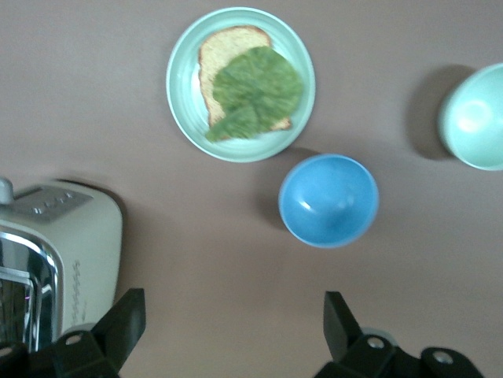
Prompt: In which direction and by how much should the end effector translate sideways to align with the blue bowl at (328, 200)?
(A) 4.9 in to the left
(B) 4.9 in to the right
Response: (B)

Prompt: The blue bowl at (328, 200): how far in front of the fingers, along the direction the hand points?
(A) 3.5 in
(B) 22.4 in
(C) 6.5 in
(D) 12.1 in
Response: (D)

